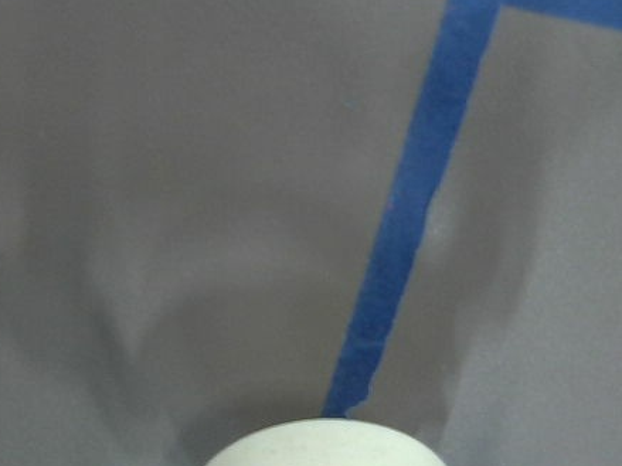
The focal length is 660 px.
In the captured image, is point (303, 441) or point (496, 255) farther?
point (496, 255)

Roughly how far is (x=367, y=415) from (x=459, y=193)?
0.206 ft

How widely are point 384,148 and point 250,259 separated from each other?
0.04m

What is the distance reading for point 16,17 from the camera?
11.9cm

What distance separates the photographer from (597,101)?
13.2 cm

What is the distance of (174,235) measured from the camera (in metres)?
0.14

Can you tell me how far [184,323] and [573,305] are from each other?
0.292 ft

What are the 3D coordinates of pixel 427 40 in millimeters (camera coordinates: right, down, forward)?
(22, -37, 125)

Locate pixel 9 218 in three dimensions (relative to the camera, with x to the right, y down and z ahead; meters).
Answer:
(-0.065, -0.003, 0.139)

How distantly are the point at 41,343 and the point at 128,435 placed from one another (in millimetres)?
33

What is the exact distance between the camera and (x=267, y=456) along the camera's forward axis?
0.412 feet

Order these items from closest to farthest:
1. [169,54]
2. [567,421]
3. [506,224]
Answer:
1. [169,54]
2. [506,224]
3. [567,421]

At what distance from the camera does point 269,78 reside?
0.13 meters

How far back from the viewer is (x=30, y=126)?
130mm

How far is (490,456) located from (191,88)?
0.397ft

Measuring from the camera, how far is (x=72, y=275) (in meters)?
0.15

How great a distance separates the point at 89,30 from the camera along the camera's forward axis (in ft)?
0.40

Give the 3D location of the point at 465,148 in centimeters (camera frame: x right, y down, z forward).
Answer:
(3.1, -1.7, 13.6)

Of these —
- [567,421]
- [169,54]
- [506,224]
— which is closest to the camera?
[169,54]

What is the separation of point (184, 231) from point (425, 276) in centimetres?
5.5

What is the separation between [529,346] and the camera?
0.524 ft

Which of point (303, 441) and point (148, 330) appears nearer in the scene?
point (303, 441)
